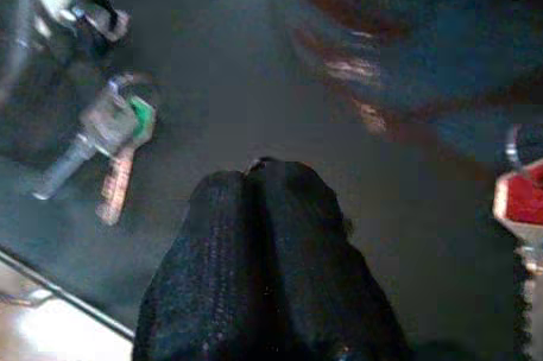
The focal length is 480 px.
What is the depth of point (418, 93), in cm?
14.9
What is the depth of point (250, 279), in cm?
6.4
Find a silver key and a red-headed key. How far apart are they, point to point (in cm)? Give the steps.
Silver key: at (118, 181), depth ≈ 17.8 cm
Red-headed key: at (540, 201), depth ≈ 11.7 cm
Offset in the image plane ≈ 11.5 cm
Depth offset = 17.8 − 11.7 = 6.1 cm
Distance = √(offset in the image plane² + depth offset²) = √(11.5² + 6.1²) = 13.0 cm
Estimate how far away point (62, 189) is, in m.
0.19
